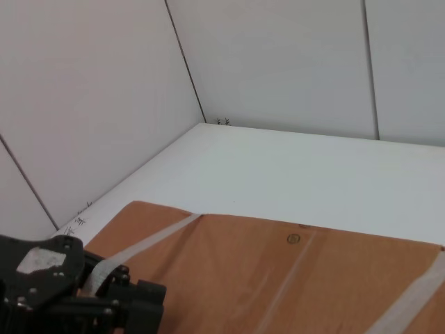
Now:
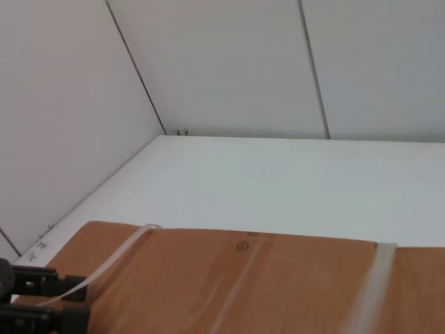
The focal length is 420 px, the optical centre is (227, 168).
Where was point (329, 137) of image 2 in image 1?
[378, 138]
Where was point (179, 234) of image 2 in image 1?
[226, 220]
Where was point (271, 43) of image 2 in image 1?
[328, 35]
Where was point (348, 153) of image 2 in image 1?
[400, 155]
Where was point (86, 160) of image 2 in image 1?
[128, 141]
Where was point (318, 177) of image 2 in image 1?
[367, 177]
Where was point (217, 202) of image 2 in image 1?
[259, 194]
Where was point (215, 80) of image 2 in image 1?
[264, 70]
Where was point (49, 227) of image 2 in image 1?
[88, 204]
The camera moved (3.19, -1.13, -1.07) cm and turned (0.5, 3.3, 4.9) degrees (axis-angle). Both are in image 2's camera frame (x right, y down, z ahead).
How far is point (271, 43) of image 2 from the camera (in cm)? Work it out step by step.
In image 1: (328, 35)
Lens distortion: small
Corrected for the turn = (328, 35) rotated by (-0.5, -3.3, -4.9) degrees = (291, 33)
Disparity in x = 291 - 271 = 20 px
Pixels from centre = 291 - 227 = 64 px
Depth = (focal length * move right - pixels from centre * move ahead) / disparity = (420 * 3.19 - 64 * (-1.07)) / 20 = (1339.8 - (-68.48)) / 20 = 1408.28 / 20 = 70.4 cm
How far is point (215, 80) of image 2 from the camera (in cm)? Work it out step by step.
In image 1: (264, 70)
Lens distortion: small
Corrected for the turn = (264, 70) rotated by (-0.5, -3.3, -4.9) degrees = (231, 72)
Disparity in x = 231 - 215 = 16 px
Pixels from centre = 231 - 227 = 4 px
Depth = (focal length * move right - pixels from centre * move ahead) / disparity = (420 * 3.19 - 4 * (-1.07)) / 16 = (1339.8 - (-4.28)) / 16 = 1344.08 / 16 = 84.0 cm
